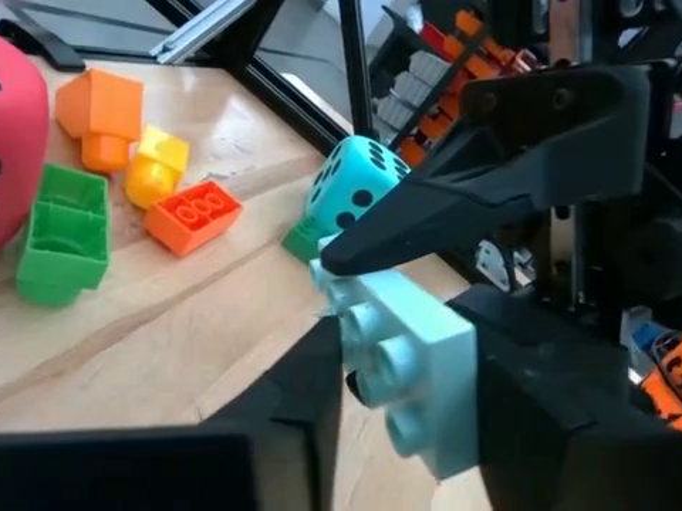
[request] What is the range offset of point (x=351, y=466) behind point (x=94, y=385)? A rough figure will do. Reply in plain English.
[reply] 2 inches more distance.
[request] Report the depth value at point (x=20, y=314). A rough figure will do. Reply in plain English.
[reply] Looks like 8 inches.
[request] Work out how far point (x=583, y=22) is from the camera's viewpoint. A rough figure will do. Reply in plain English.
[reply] Roughly 5 inches from the viewpoint.
